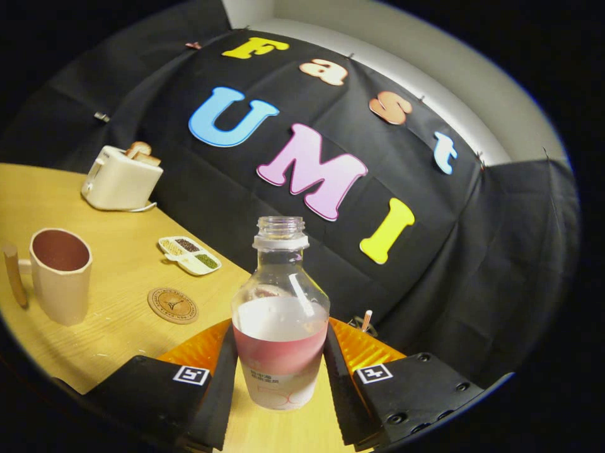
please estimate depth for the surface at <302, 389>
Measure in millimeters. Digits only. 102
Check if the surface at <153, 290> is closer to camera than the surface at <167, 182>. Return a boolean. true
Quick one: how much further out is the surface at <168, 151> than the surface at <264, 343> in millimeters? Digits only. 542
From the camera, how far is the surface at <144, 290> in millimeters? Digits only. 237
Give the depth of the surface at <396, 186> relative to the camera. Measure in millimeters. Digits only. 787
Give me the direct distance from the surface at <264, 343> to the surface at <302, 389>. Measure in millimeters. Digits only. 67
